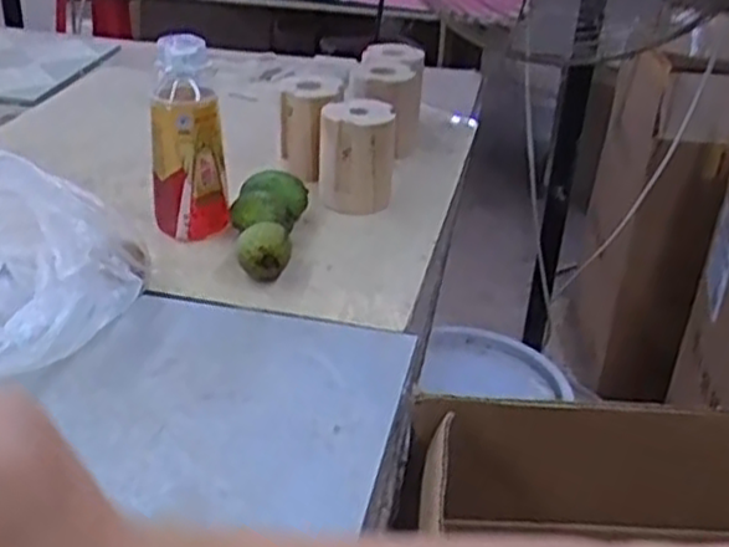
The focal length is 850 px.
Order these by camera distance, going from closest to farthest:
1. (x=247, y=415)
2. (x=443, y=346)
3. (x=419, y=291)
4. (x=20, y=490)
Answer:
1. (x=20, y=490)
2. (x=247, y=415)
3. (x=419, y=291)
4. (x=443, y=346)

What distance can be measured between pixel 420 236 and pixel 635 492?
325 mm

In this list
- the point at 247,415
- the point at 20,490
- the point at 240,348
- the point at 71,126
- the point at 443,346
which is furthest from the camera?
the point at 443,346

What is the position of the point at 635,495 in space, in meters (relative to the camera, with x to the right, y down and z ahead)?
(0.207, 0.170, 0.664)

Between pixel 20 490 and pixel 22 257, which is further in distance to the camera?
pixel 22 257

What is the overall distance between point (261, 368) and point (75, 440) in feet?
0.498

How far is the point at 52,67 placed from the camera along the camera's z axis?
127.1 centimetres

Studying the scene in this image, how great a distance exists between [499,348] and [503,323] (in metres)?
0.737

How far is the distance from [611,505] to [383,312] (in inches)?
9.42

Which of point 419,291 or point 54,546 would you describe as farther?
point 419,291

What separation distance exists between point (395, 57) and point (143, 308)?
491mm

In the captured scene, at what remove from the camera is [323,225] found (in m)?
0.870

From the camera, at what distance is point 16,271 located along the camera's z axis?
2.317 ft

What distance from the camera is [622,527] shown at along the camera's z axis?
27.13 inches

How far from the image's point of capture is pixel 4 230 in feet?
2.325

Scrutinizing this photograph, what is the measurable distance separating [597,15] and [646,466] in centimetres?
72.9

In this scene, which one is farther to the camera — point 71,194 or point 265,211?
point 265,211

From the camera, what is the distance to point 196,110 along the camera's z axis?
2.530ft

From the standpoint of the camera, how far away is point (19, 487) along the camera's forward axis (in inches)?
7.39

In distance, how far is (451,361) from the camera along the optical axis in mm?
1236

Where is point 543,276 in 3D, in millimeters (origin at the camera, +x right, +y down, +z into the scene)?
(313, 5, 1510)

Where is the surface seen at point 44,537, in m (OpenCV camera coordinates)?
(-0.071, 0.059, 0.187)

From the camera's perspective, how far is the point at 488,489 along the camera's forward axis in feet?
2.211
